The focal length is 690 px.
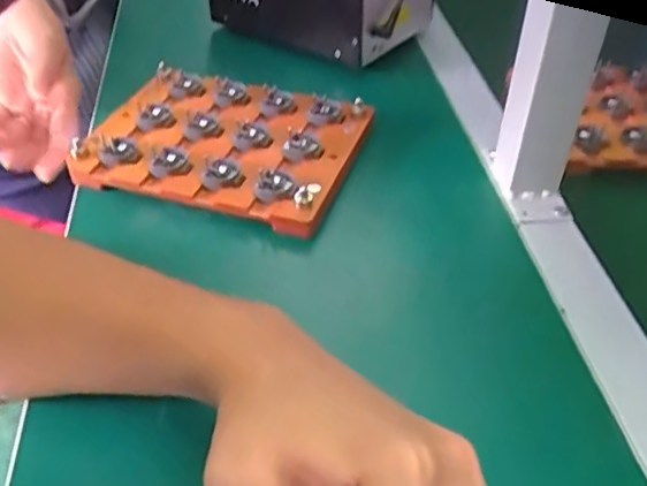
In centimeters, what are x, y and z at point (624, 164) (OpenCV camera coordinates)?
(23.5, -6.2, 54.0)

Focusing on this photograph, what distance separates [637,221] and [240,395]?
0.710 meters

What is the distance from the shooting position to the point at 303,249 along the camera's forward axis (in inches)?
18.29

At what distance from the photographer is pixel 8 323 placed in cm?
33.5

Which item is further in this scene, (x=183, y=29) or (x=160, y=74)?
(x=183, y=29)

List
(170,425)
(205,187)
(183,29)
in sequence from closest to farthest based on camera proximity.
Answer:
(170,425)
(205,187)
(183,29)

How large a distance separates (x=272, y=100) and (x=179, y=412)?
0.305m

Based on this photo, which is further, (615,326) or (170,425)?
(615,326)

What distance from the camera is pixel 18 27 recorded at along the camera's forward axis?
22.98 inches

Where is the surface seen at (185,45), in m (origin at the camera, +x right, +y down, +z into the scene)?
(-0.137, -0.197, 0.690)

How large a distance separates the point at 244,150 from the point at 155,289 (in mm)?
223

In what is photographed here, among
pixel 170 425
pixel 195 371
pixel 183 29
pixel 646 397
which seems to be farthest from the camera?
pixel 183 29

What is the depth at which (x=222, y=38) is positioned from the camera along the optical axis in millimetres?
706

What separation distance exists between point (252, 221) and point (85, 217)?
0.471 feet

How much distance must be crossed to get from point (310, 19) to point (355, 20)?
0.188 ft

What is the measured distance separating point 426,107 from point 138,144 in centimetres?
27.2

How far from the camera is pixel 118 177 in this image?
488 millimetres

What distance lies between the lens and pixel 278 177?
47.1 centimetres

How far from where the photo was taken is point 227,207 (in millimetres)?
468

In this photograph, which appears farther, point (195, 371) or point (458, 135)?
point (458, 135)

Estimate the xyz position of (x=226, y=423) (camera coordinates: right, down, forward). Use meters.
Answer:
(-0.034, 0.063, 0.243)

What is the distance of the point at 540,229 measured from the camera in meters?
0.466

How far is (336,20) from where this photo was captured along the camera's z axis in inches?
25.44
